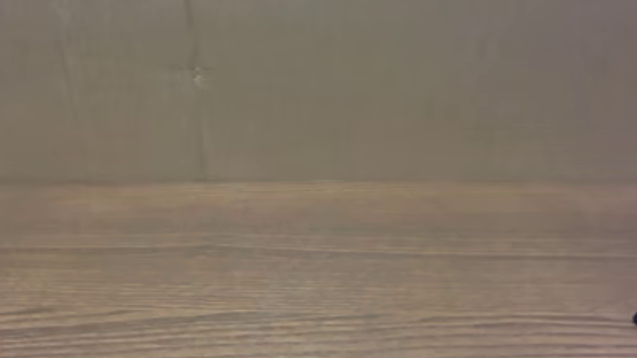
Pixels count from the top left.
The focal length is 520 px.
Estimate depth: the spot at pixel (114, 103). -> The spot at pixel (114, 103) sits 23.2 inches from the camera.
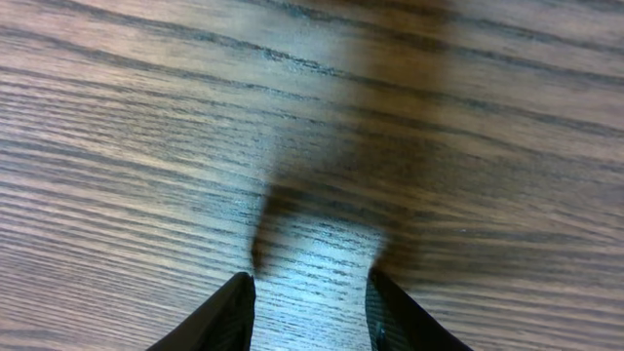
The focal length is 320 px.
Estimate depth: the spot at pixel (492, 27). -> The spot at pixel (492, 27) sits 2.4 inches from the camera.
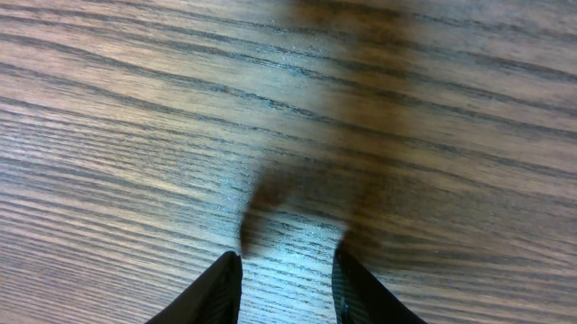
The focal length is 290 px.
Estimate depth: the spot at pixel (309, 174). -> The spot at pixel (309, 174) sits 3.3 inches from the camera.
